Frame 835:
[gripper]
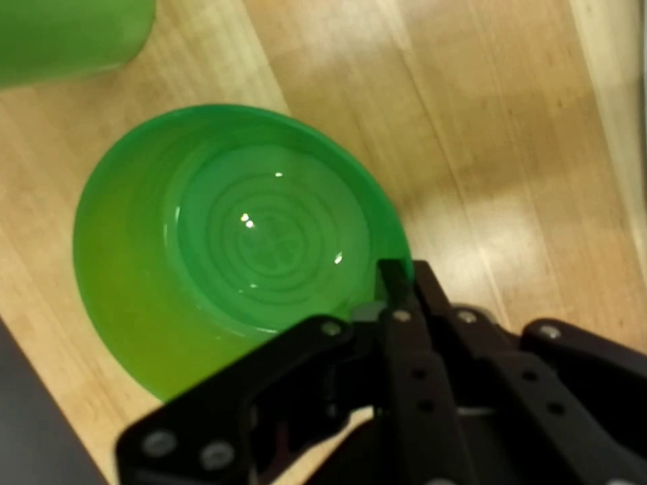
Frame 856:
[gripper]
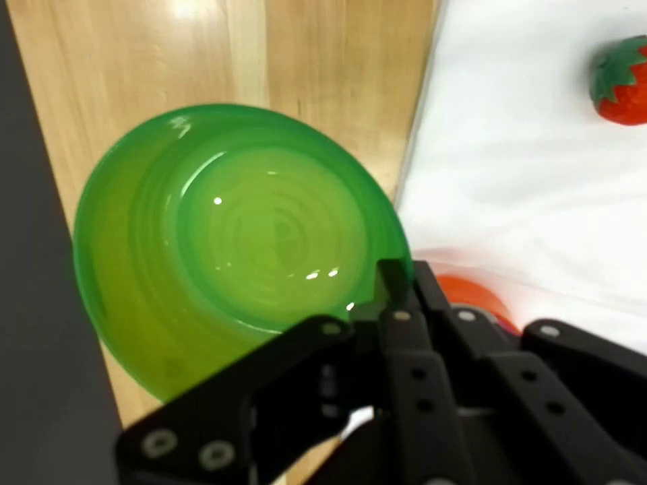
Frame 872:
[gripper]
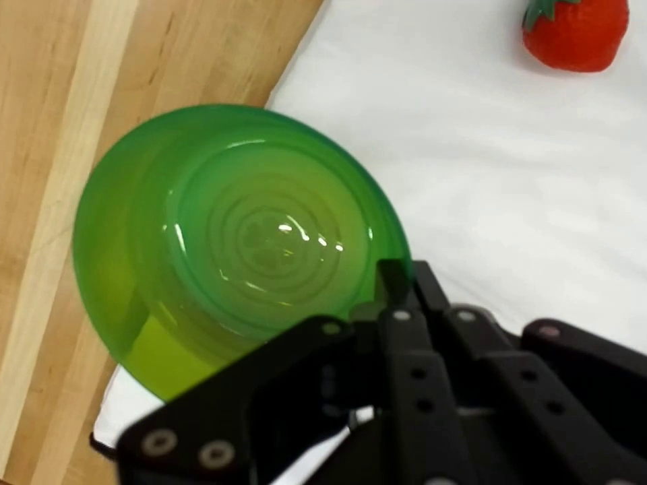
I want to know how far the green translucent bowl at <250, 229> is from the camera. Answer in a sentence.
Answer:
Along the camera's viewing axis, the green translucent bowl at <250, 229> is 200 mm out.
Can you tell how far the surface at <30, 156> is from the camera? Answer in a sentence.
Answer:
The surface at <30, 156> lies at roughly 335 mm from the camera.
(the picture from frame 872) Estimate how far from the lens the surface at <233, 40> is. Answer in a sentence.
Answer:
The surface at <233, 40> lies at roughly 293 mm from the camera.
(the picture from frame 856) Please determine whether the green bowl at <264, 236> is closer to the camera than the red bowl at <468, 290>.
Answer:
Yes.
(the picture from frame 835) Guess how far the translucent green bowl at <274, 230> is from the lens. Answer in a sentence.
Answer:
The image puts the translucent green bowl at <274, 230> at a depth of 208 mm.
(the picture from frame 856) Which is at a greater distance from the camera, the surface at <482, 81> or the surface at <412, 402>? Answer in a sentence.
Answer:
Comparing the surface at <412, 402> and the surface at <482, 81>, the more distant object is the surface at <482, 81>.
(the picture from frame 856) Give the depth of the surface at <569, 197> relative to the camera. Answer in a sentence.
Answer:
The range from the camera to the surface at <569, 197> is 323 mm.
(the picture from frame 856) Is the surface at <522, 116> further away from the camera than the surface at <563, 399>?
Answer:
Yes.
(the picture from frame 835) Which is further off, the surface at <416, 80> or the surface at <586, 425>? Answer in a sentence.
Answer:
Ranking the surface at <416, 80> and the surface at <586, 425> by depth, the farther comes out as the surface at <416, 80>.
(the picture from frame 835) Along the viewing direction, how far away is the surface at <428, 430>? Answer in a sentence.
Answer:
The surface at <428, 430> lies at roughly 79 mm from the camera.
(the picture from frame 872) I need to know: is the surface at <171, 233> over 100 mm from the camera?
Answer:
Yes.
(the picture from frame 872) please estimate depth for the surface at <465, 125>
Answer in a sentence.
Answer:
Looking through the camera, the surface at <465, 125> is about 287 mm away.
